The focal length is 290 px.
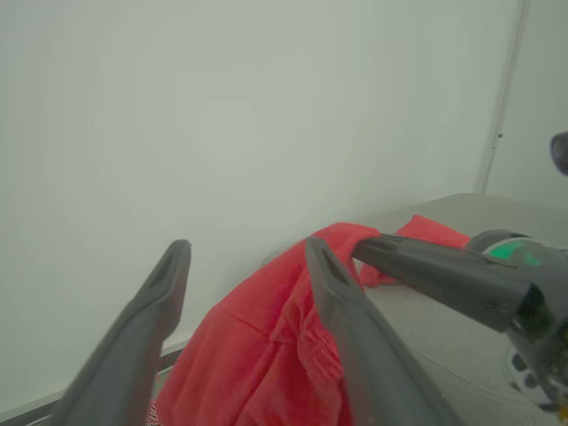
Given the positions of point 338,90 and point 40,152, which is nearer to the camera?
point 40,152

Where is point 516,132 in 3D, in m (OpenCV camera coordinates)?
(1.088, -0.376, 1.441)

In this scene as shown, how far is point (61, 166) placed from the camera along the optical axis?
19.26 inches

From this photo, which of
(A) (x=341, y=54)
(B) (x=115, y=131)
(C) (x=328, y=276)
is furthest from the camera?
(A) (x=341, y=54)

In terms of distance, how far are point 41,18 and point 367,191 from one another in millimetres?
1021

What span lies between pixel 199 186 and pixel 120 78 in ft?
0.893

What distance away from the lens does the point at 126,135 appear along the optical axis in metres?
0.548

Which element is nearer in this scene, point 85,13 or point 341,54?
point 85,13

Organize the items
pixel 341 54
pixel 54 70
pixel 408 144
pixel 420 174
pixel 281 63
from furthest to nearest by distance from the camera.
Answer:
pixel 420 174 → pixel 408 144 → pixel 341 54 → pixel 281 63 → pixel 54 70

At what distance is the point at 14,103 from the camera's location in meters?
0.422

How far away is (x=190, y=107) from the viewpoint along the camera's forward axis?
615 millimetres

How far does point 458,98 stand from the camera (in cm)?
131.2

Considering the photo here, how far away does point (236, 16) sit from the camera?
61.8cm

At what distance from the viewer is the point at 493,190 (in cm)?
154.5

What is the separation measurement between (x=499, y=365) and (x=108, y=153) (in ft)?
2.346

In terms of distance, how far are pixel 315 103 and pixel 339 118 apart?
0.106 m

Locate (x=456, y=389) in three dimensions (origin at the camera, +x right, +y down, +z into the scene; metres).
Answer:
(0.222, 0.227, 0.374)

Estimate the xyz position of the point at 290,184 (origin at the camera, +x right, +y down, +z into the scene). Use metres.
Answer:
(0.019, -0.083, 0.868)

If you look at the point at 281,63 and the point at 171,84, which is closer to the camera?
the point at 171,84

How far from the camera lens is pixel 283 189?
85.5cm

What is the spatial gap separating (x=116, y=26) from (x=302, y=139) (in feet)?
1.663

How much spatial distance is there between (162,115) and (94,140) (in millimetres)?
141

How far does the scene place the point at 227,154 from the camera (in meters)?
0.706
